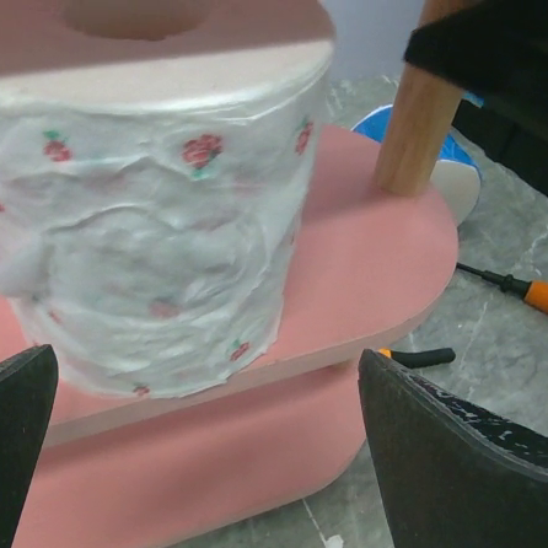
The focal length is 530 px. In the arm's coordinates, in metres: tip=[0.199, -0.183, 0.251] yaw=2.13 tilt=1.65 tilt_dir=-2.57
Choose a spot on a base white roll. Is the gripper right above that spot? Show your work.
Base white roll: at (135, 135)
Where the gripper would land: below the picture
Offset right in the picture ~ -0.020 m
Offset up in the picture ~ 0.019 m
Picture right, in the arm's axes = (cos(yaw), sin(yaw)) = (cos(2.13), sin(2.13)) = (-0.531, 0.848)
Picture up, in the arm's axes = (-sin(yaw), cos(yaw)) = (-0.848, -0.531)
Move = offset right * picture right + offset up * picture up = -0.020 * (-0.531, 0.848) + 0.019 * (-0.848, -0.531) = (-0.005, -0.027) m
Goal = tip + move = (0.199, -0.183) + (-0.005, -0.027) = (0.194, -0.210) m
Length of the move = sqrt((-0.005)**2 + (-0.027)**2) = 0.027 m
Lined up (within 0.02 m)? 0.027 >= 0.02, so no
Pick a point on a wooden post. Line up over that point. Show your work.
Wooden post: at (429, 97)
Where the gripper would land: below the picture
Offset right in the picture ~ 0.099 m
Offset up in the picture ~ 0.152 m
Picture right, in the arm's axes = (cos(yaw), sin(yaw)) = (cos(2.13), sin(2.13)) = (-0.531, 0.848)
Picture up, in the arm's axes = (-sin(yaw), cos(yaw)) = (-0.848, -0.531)
Move = offset right * picture right + offset up * picture up = 0.099 * (-0.531, 0.848) + 0.152 * (-0.848, -0.531) = (-0.181, 0.003) m
Goal = tip + move = (0.199, -0.183) + (-0.181, 0.003) = (0.018, -0.180) m
Length of the move = sqrt((-0.181)**2 + 0.003**2) = 0.181 m
Already lined up (within 0.02 m)? 0.181 >= 0.02, so no
